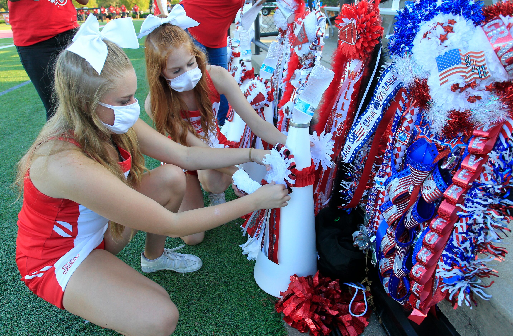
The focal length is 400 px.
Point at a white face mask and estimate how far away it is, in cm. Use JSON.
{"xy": [123, 117], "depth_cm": 109.1}
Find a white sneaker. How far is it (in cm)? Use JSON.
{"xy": [171, 262], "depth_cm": 151.8}
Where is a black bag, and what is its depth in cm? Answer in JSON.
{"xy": [339, 245], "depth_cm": 129.6}
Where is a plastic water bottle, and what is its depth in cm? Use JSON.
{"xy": [312, 94], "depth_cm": 115.1}
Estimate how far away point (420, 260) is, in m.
1.025
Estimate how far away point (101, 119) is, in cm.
109.2
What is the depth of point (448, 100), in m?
0.939
